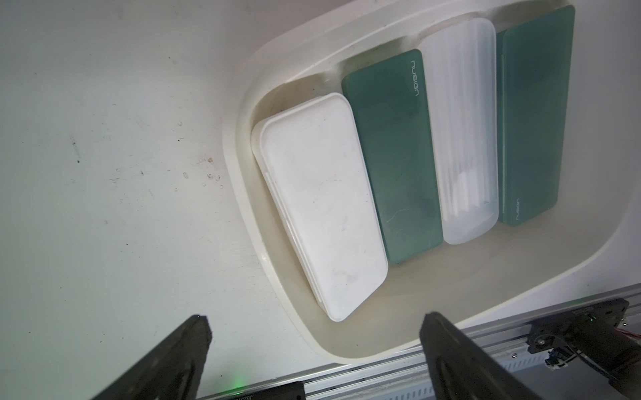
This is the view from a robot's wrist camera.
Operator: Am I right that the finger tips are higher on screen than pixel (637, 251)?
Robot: No
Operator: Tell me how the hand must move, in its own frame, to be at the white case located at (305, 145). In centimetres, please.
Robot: Left by 1.0cm, up by 4.2cm, forward by 11.7cm
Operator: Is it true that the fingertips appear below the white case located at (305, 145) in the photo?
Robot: Yes
